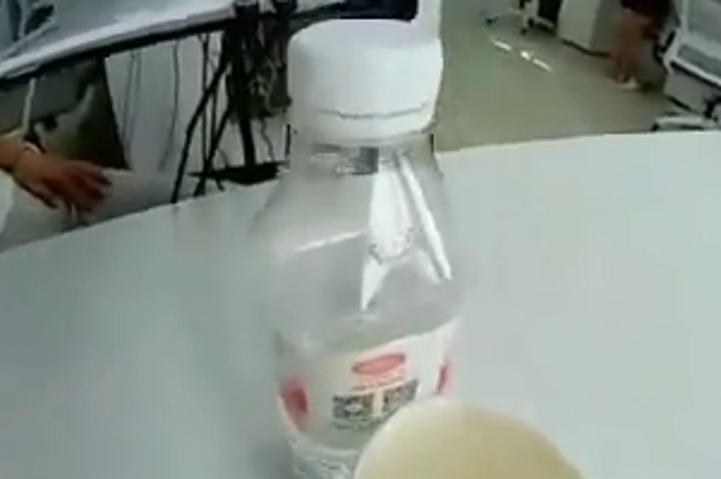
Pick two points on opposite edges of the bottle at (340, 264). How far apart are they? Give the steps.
True size ≈ 4.7 cm
Edges: (262, 271), (453, 255)
Size in the image = √((453 - 262)² + (271 - 255)²) = 192 px
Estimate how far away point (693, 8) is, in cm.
183.2
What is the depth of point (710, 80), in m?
1.88
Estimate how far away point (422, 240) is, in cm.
11.5
